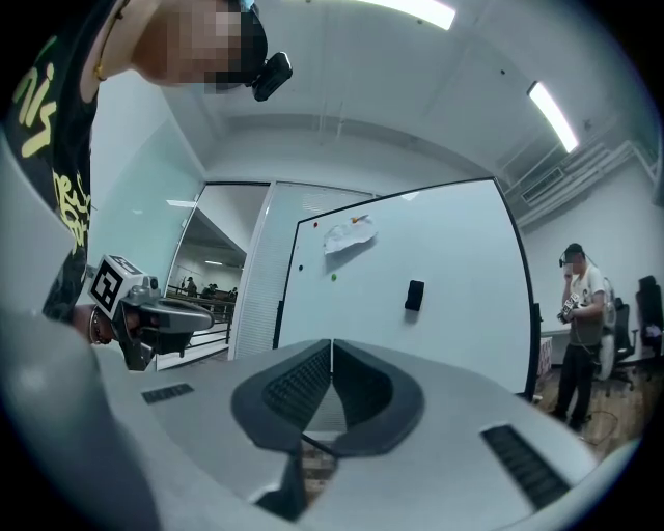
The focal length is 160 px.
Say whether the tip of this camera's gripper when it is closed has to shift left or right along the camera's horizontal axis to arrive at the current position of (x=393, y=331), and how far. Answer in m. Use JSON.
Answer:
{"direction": "right", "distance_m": 0.249}

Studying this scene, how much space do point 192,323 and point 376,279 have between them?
0.643 meters

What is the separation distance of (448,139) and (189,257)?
5.969 meters

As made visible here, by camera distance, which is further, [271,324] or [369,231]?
[271,324]

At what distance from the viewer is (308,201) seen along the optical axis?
5.133 ft

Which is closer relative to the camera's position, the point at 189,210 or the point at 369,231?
the point at 369,231

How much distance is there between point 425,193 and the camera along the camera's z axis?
0.669 metres

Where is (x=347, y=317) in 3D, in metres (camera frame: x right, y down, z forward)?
(0.069, 0.241, 0.690)

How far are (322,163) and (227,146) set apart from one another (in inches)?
57.12

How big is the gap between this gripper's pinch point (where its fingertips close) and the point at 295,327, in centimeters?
80.8

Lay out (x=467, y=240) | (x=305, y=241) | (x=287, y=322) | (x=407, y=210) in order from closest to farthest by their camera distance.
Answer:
(x=467, y=240)
(x=407, y=210)
(x=287, y=322)
(x=305, y=241)

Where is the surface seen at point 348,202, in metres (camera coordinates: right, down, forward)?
(0.175, -0.673, 1.623)

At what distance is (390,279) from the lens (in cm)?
64.2

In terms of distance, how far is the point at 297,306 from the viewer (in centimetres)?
87.4

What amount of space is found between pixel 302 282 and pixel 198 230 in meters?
2.941

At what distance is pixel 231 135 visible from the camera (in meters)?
1.788

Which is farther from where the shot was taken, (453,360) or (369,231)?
(369,231)

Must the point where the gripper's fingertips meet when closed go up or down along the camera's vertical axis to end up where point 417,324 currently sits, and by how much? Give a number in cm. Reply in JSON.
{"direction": "down", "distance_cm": 16.9}

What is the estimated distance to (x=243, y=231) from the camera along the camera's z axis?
2689mm

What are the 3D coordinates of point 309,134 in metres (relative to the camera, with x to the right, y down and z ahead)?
(-0.325, -1.920, 1.902)

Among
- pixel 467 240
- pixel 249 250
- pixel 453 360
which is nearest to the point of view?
pixel 453 360

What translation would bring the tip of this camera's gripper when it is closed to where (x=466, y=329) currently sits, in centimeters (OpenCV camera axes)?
(47.4, 17.1, 31.7)

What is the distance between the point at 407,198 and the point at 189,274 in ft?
15.536

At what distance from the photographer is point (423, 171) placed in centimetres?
198.2

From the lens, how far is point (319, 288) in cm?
83.2

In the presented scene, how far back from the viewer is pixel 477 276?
17.90 inches

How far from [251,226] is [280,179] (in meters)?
1.421
